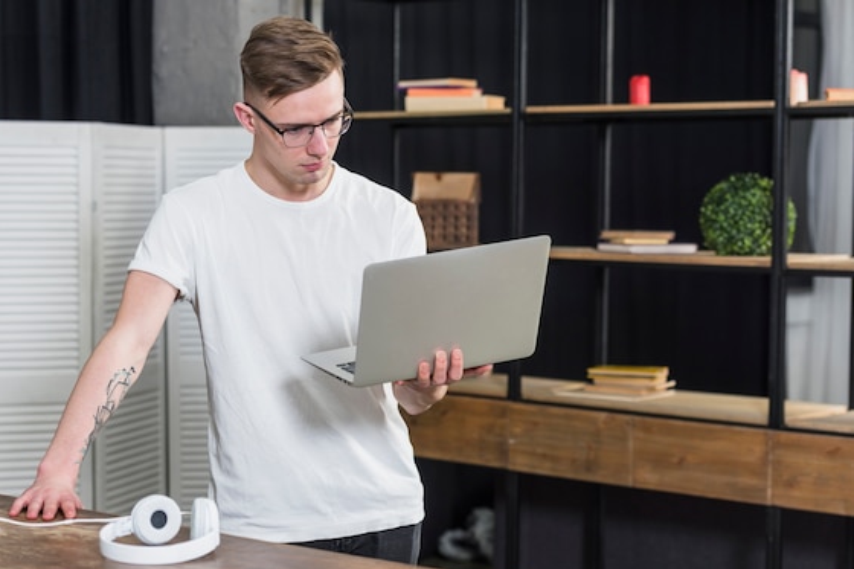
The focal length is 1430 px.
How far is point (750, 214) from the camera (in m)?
4.074
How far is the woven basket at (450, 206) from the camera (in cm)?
467.6
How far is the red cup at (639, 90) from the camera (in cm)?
425.8
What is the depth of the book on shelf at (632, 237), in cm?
424.2
